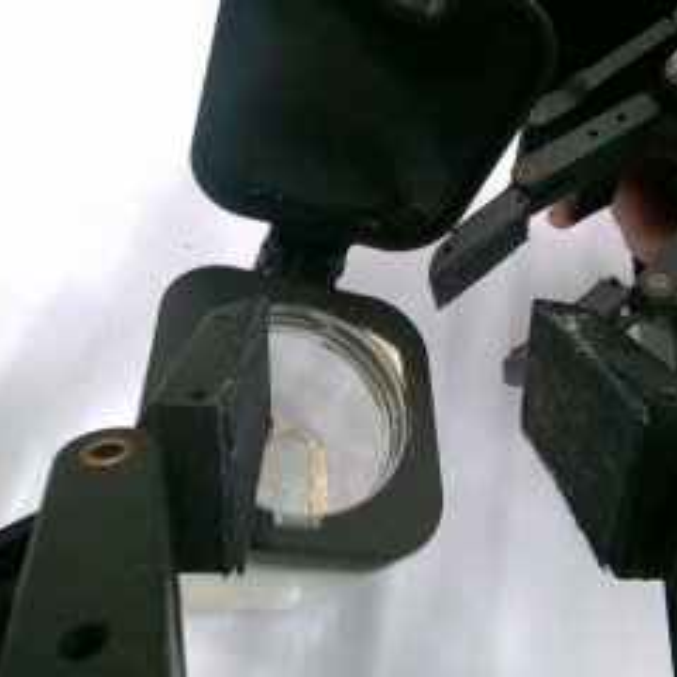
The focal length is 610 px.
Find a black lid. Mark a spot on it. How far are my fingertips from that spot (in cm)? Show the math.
Where the fingertips would meet: at (393, 349), depth ~ 11.2 cm
Black lid: at (365, 102), depth ~ 14.0 cm
Forward = object depth - fingertip depth = 14.0 - 11.2 = 2.8 cm
Right of the fingertips ~ -0.4 cm
Down from the fingertips ~ -5.6 cm
Distance = sqrt(forward**2 + right**2 + down**2) = sqrt(2.8**2 + (-0.4)**2 + (-5.6)**2) = 6.3 cm
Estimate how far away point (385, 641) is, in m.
0.209
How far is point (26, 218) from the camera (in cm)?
24.6
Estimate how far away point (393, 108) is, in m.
0.141
